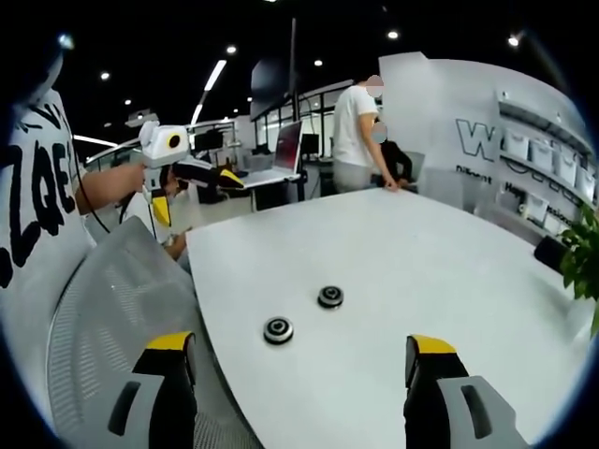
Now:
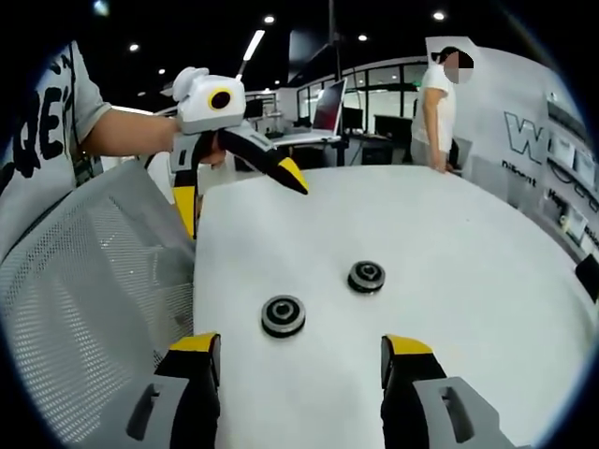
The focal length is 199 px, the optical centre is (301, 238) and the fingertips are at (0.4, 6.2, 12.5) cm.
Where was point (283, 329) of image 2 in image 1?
[279, 339]
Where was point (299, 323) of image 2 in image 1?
[289, 333]
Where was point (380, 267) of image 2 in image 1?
[339, 289]
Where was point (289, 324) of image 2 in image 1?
[283, 335]
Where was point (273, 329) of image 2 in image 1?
[272, 339]
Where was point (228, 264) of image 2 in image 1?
[221, 294]
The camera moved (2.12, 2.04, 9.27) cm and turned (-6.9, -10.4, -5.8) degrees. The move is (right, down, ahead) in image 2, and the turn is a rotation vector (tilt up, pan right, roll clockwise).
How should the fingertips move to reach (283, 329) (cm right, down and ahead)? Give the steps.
In image 1: (279, 339)
Lens distortion: too large to triangulate
Depth: about 16.2 cm
Right of the camera: about -1.6 cm
Down from the camera: about 8.1 cm
From the fingertips = (right, down, depth) - fingertips = (-1.6, 8.1, 16.2) - (0.4, 6.2, 12.5) = (-2.0, 1.9, 3.7) cm
Would closing now pinch that exact spot? no
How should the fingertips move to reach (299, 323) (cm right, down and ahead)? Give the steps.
In image 1: (289, 333)
Lens distortion: too large to triangulate
Depth: about 16.7 cm
Right of the camera: about -0.2 cm
Down from the camera: about 7.6 cm
From the fingertips = (right, down, depth) - fingertips = (-0.2, 7.6, 16.7) - (0.4, 6.2, 12.5) = (-0.6, 1.4, 4.2) cm
Would closing now pinch that exact spot? no
